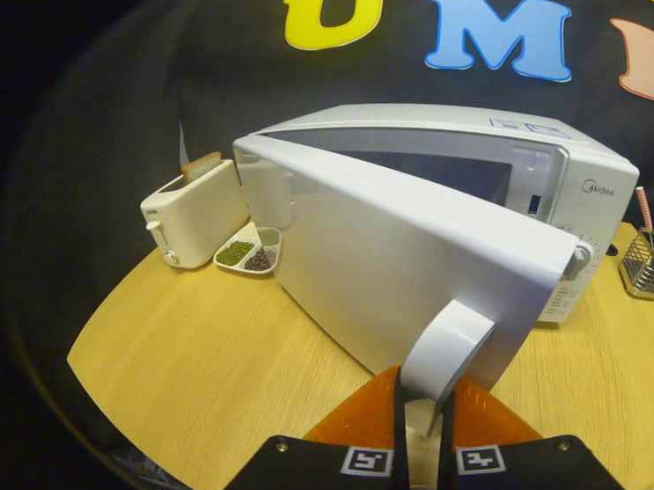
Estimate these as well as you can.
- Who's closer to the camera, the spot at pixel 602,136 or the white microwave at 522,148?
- the white microwave at 522,148
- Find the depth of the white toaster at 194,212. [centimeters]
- roughly 49.2 centimeters
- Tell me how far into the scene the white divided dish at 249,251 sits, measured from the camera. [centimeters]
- roughly 53.0 centimeters
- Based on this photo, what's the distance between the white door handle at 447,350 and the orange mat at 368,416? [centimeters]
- roughly 4.2 centimeters
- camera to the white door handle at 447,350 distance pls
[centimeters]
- roughly 9.1 centimeters
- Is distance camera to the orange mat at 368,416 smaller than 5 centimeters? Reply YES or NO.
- NO
